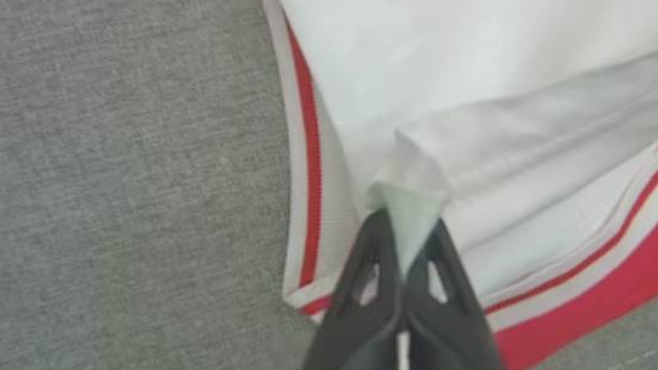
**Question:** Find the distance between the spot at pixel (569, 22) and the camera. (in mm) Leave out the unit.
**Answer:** 152

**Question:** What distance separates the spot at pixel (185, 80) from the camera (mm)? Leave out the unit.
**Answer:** 151

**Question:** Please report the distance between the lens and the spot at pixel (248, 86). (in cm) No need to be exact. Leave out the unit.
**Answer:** 15

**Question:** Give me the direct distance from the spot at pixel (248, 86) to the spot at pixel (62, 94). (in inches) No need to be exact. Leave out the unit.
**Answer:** 2

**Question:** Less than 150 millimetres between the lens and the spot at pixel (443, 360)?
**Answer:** Yes

